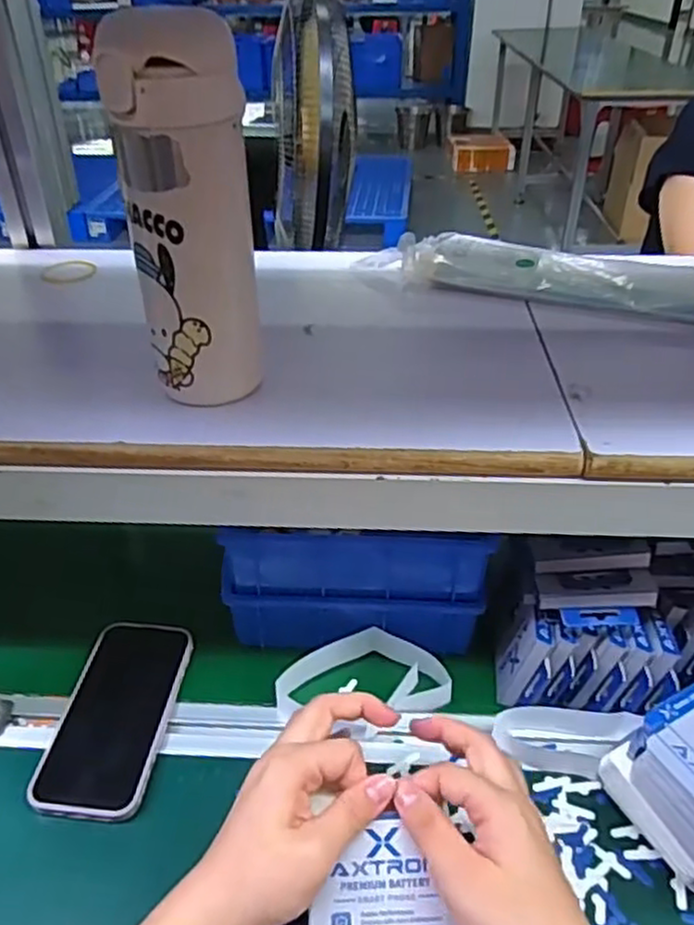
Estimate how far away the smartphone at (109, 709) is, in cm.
50.6
